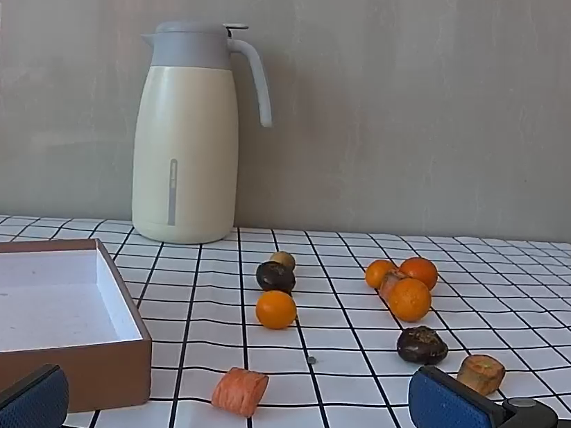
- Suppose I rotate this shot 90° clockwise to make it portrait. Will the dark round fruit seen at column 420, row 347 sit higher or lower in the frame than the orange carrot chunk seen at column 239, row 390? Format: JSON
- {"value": "lower"}
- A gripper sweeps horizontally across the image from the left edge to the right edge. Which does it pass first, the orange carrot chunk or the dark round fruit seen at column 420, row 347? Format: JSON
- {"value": "the orange carrot chunk"}
